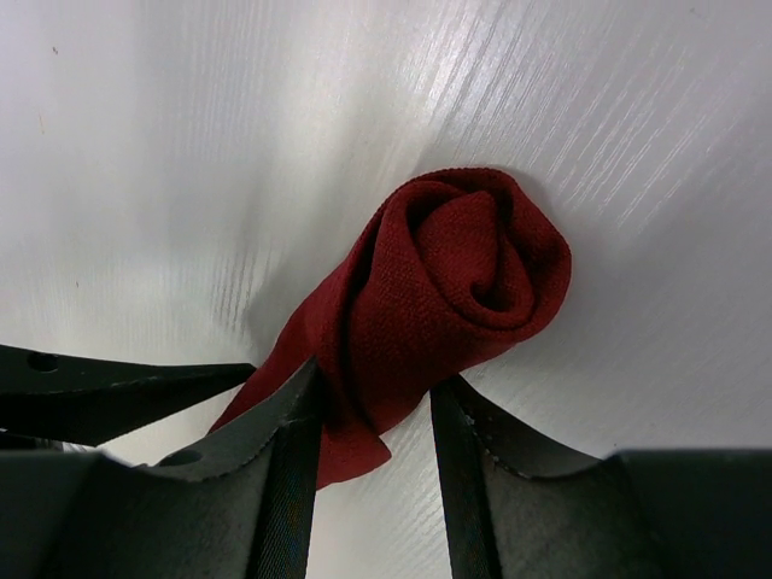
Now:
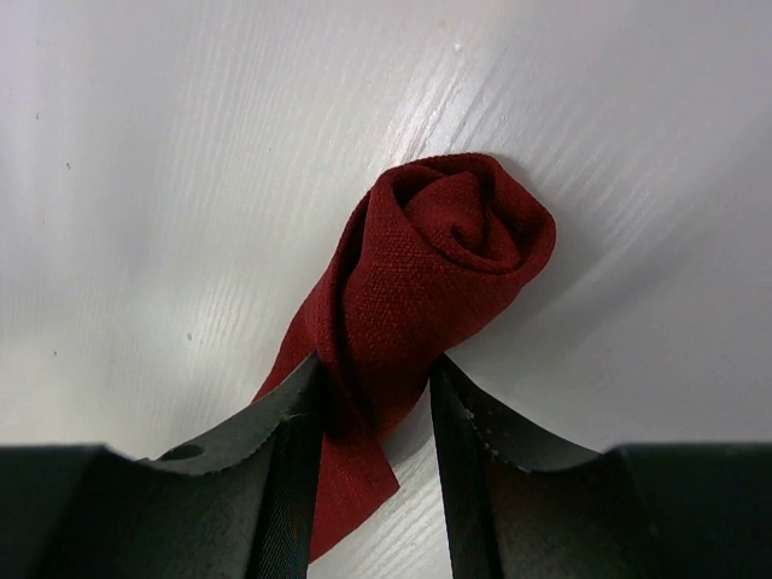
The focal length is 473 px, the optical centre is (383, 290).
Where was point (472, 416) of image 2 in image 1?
on the gripper
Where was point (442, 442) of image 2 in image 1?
on the gripper
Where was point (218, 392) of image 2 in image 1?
[245, 275]
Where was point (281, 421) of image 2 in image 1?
on the gripper
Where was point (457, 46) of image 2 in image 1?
out of view
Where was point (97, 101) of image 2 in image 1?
out of view
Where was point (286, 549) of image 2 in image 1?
on the gripper
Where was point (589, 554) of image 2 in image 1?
on the gripper
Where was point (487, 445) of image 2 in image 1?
on the gripper
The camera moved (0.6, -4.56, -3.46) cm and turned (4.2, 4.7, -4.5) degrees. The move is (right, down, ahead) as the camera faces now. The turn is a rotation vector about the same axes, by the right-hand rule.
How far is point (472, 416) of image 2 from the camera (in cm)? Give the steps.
Same point in image 1: it moves with the camera, so can't triangulate
Depth by eye ≈ 8.9 cm
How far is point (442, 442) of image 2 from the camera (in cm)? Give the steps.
Same point in image 1: it moves with the camera, so can't triangulate
Depth by eye ≈ 11.6 cm
